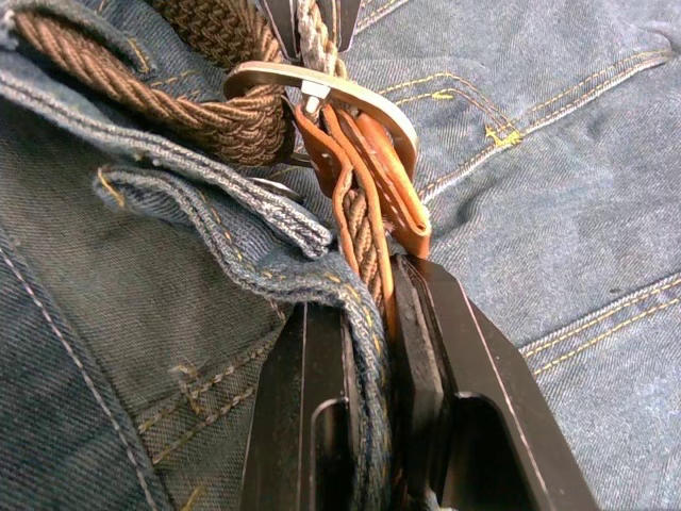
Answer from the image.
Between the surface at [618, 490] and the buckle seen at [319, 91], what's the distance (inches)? approx. 5.9in
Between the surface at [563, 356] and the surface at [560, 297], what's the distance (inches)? approx. 0.8in
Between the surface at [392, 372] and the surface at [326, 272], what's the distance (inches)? approx. 0.8in
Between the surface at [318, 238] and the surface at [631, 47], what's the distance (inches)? approx. 8.3in
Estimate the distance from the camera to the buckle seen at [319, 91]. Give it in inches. approx. 3.1in
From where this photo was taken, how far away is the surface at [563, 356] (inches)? approx. 5.4in
